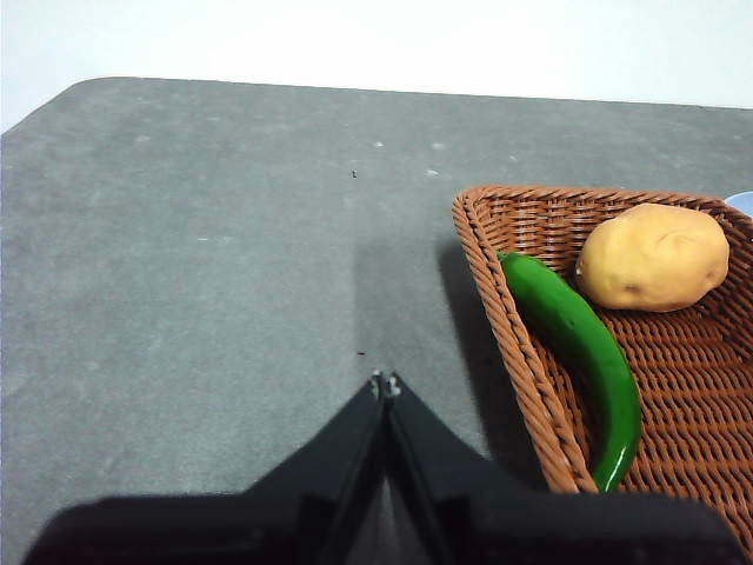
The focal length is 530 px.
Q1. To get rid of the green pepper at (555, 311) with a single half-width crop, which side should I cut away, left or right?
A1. right

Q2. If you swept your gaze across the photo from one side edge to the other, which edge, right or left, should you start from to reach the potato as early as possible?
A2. right

